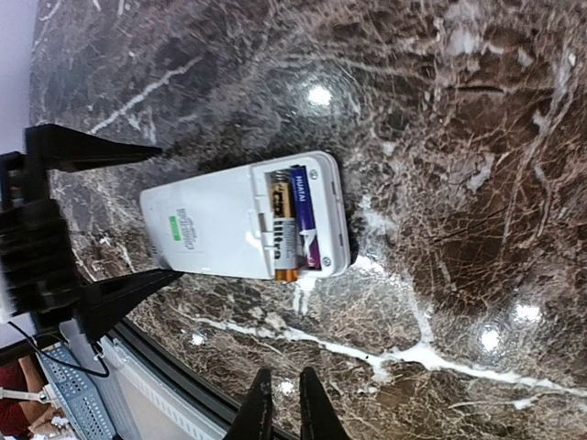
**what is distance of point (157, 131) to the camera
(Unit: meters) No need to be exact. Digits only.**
0.20

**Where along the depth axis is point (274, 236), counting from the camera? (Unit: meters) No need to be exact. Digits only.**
0.14

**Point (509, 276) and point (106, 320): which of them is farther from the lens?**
point (106, 320)

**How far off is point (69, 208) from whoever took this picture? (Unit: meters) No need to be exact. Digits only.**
0.35

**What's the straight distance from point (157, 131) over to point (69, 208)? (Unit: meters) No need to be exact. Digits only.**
0.25

